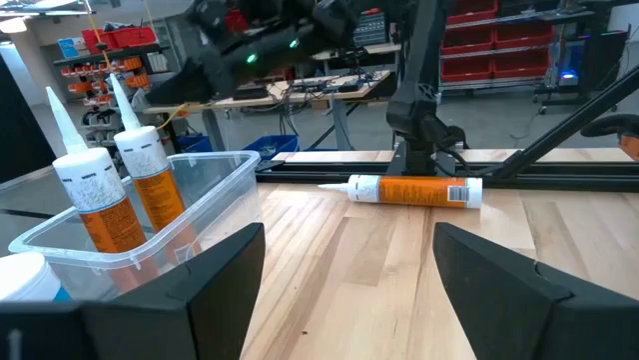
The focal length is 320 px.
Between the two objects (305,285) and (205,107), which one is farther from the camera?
(205,107)

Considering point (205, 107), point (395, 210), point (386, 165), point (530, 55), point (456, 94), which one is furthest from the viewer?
point (456, 94)

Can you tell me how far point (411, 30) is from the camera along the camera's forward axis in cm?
53.6

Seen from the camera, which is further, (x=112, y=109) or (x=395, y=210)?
(x=112, y=109)

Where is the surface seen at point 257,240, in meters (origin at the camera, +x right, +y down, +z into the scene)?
(-0.019, 0.017, 0.094)

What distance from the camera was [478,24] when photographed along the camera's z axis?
383.1 centimetres

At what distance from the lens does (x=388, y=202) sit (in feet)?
1.838

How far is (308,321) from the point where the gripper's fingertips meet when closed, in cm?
29.6

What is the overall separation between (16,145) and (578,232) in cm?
489.2

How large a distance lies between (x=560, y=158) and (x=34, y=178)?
496.6 centimetres

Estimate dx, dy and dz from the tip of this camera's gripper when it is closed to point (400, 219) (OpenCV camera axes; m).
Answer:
(0.117, 0.040, 0.413)

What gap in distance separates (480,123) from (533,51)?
1305mm

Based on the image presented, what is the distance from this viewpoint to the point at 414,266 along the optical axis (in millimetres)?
421

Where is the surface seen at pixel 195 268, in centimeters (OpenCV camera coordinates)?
(-2.8, 1.9, 7.2)

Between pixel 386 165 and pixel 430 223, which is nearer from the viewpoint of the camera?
pixel 430 223

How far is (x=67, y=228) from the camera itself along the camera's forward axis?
14.44 inches

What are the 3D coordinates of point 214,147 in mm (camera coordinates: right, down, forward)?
(-970, -319, 2901)

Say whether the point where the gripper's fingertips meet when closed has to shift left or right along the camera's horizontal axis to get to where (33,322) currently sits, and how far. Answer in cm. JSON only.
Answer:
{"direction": "left", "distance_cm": 4.2}

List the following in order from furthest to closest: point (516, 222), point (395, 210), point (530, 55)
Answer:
point (530, 55), point (395, 210), point (516, 222)

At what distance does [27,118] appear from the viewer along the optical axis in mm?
3614

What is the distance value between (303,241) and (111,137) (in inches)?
118.06

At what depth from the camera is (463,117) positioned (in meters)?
3.539

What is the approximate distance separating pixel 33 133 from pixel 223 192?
4.630m

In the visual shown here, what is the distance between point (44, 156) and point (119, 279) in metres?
4.649

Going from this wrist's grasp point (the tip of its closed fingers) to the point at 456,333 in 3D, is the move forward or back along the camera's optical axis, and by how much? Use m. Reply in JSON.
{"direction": "forward", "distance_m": 0.217}

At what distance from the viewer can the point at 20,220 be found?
2811 millimetres

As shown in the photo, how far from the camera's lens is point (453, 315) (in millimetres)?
346
